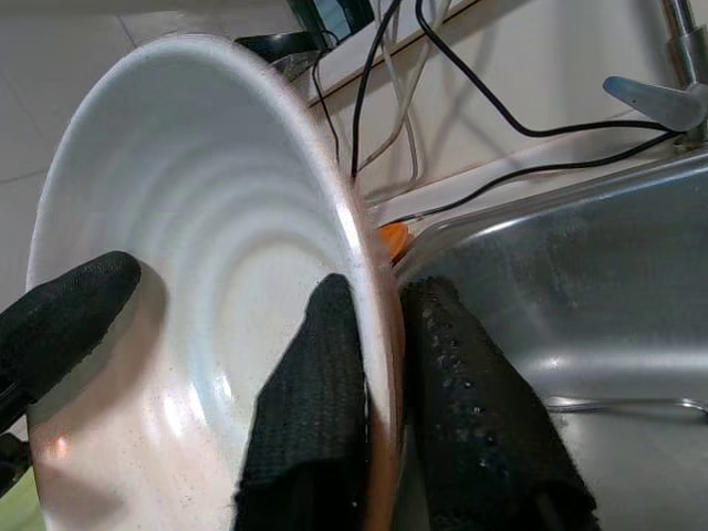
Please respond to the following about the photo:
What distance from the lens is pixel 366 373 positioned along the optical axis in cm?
6.7

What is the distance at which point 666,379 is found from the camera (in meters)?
0.386

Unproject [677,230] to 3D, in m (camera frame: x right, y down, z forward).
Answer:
(0.263, -0.024, 0.358)

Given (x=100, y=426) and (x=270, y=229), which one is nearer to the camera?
(x=270, y=229)

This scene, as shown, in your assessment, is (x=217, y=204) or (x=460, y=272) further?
(x=460, y=272)

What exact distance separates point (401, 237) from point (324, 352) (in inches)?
16.85

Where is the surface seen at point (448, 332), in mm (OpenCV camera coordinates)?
(15, 12, 72)

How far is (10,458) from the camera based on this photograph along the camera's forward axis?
0.150m

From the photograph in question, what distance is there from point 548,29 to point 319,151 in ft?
1.536

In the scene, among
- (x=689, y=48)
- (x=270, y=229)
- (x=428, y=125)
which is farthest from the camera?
(x=428, y=125)

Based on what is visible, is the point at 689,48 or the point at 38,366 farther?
the point at 689,48

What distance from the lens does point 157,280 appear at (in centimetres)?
17.6

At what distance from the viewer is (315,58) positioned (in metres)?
0.575

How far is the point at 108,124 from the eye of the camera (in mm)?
140

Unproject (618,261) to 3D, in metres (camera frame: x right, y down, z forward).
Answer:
(0.235, 0.001, 0.390)

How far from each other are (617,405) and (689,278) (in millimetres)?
128

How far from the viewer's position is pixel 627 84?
0.347 metres

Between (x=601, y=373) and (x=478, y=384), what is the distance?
0.428 meters

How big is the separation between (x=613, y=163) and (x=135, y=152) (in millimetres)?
440

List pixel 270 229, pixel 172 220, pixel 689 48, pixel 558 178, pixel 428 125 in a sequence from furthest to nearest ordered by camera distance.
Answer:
pixel 428 125 > pixel 558 178 > pixel 689 48 > pixel 172 220 > pixel 270 229

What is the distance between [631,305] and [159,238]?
1.315 feet

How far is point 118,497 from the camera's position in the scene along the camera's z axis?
6.40 inches

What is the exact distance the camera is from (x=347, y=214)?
69mm
